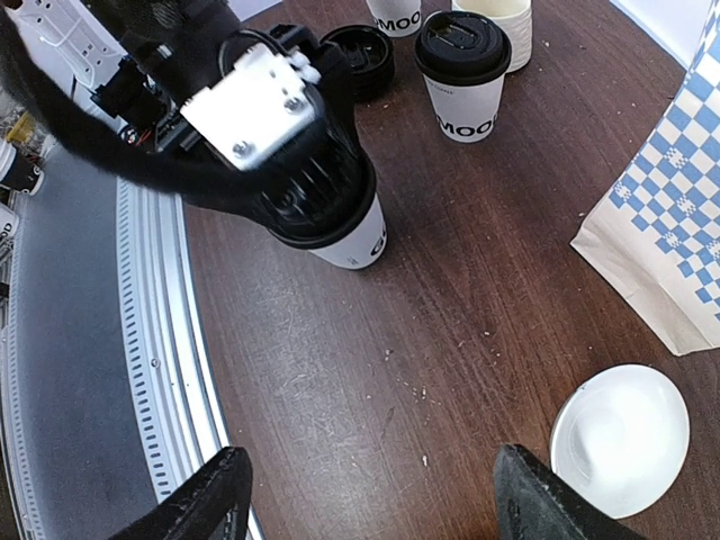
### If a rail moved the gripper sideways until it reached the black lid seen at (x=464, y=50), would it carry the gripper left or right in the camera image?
right

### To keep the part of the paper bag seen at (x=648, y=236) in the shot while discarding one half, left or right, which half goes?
left

